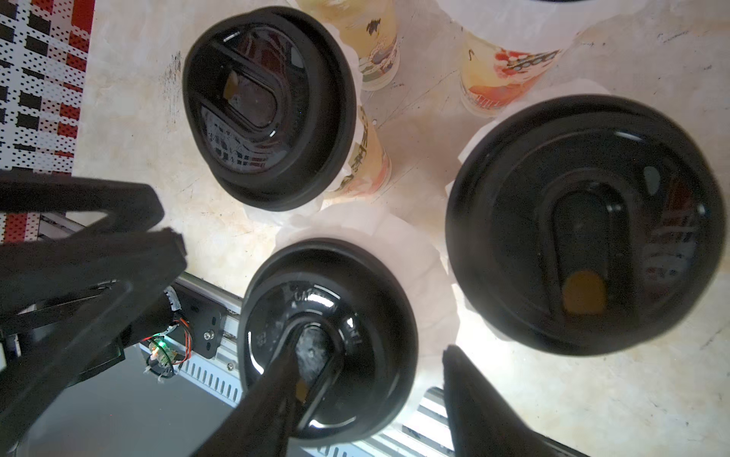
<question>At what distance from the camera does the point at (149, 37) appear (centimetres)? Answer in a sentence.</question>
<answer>It's about 37.6 centimeters away.</answer>
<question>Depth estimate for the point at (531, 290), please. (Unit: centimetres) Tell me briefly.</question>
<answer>9.0 centimeters from the camera.</answer>
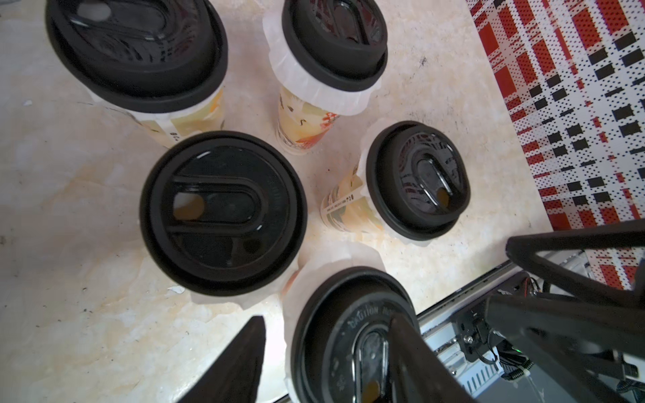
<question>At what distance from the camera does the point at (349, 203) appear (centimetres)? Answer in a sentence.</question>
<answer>It's about 22.2 centimeters away.</answer>
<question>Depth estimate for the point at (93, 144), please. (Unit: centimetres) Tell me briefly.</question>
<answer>25.8 centimeters from the camera.</answer>
